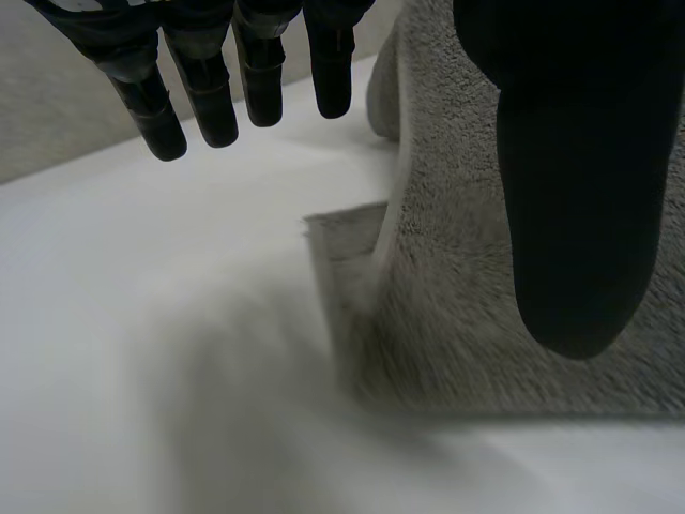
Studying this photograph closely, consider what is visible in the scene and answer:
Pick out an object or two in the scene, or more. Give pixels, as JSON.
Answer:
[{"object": "towel", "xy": [451, 320]}]

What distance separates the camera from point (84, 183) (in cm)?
52.4

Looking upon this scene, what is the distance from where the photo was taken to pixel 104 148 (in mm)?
660

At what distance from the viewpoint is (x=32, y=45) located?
22.45 inches

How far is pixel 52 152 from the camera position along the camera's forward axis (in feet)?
2.044

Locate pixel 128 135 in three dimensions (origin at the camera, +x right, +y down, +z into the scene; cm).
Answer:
(-34.9, -20.4, 68.0)

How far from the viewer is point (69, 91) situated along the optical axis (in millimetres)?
611

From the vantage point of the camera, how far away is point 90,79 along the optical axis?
0.623 metres

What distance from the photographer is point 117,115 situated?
66.0 centimetres

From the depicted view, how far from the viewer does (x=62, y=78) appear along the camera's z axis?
1.975ft

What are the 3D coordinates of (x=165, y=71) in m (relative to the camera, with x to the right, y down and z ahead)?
(-0.290, -0.308, 0.679)
